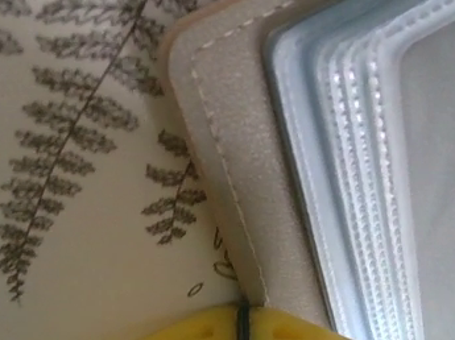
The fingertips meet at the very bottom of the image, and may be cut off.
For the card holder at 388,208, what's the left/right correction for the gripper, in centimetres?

right 2.4 centimeters

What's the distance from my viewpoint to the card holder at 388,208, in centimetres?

8.4 centimeters

